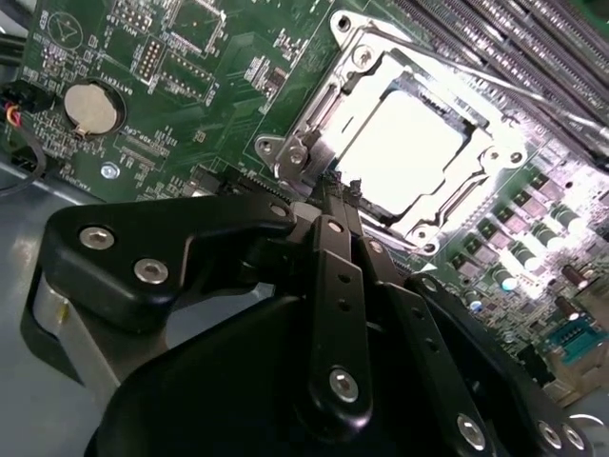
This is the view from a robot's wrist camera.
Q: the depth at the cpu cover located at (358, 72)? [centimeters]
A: 14.1 centimetres
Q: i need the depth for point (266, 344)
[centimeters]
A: 7.4 centimetres
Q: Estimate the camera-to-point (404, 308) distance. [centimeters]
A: 9.1 centimetres
